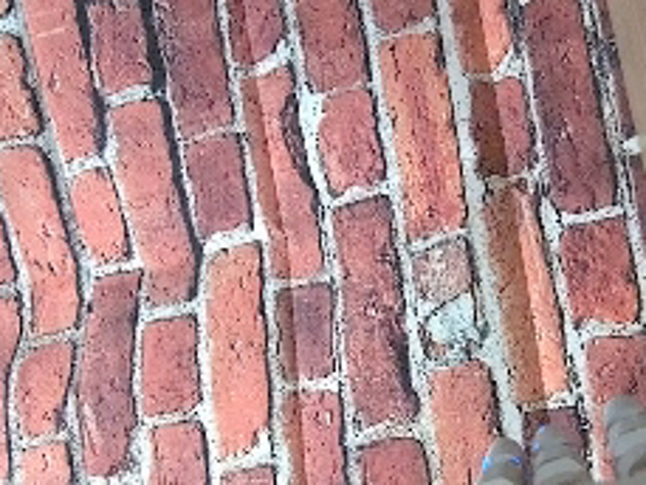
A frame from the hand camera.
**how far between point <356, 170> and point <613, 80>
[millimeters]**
Close to 242 mm.

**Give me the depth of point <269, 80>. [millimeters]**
Point <269, 80> sits about 646 mm away.

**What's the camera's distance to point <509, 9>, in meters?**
Around 0.579 m.

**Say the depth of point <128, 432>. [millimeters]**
Around 630 mm.

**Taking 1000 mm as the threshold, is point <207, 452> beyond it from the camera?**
nope

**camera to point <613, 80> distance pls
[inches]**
It's 20.8 in away.

